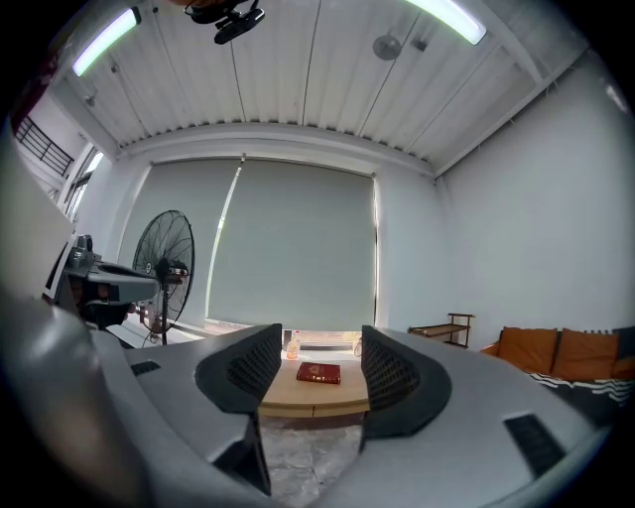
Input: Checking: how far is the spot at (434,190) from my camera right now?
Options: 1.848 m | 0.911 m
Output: 1.848 m
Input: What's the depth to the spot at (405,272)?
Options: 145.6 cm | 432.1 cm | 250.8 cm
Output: 145.6 cm
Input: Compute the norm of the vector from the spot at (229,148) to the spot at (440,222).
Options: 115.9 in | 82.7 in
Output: 115.9 in
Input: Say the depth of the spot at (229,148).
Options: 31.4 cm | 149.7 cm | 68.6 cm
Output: 149.7 cm
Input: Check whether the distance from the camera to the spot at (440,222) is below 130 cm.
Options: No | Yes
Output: No
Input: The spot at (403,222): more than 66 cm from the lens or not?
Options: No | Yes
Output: Yes
